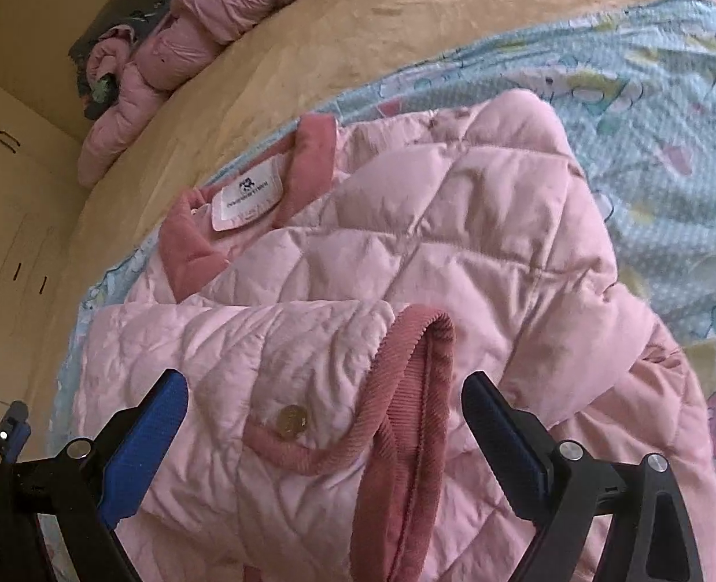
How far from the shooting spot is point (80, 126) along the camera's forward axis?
1840 millimetres

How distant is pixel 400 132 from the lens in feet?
0.875

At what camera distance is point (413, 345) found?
13.5 cm

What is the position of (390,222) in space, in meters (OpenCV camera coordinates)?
(0.019, -0.039, 0.199)

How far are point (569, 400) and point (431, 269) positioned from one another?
0.094 m

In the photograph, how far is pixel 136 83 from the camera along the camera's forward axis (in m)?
0.974

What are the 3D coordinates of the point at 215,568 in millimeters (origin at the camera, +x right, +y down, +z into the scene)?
(-94, 198, 178)

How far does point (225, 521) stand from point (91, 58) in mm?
1729

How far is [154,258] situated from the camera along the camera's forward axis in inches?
15.02

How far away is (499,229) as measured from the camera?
16.5cm

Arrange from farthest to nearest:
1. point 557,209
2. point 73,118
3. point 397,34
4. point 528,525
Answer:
point 73,118, point 397,34, point 557,209, point 528,525

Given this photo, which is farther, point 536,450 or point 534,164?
point 534,164

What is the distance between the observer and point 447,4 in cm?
38.4

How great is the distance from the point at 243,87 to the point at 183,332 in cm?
60.3

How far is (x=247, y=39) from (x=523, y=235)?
107.1 cm

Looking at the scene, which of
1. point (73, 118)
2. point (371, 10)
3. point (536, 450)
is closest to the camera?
point (536, 450)

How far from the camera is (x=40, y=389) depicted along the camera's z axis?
2.151 feet

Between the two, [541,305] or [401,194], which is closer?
[541,305]

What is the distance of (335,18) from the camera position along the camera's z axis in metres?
0.548

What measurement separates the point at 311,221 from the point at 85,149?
147.2 centimetres

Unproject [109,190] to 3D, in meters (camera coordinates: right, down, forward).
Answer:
(-0.868, -0.353, 0.987)

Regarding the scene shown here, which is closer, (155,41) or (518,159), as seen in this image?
(518,159)

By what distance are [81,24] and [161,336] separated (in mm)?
2385
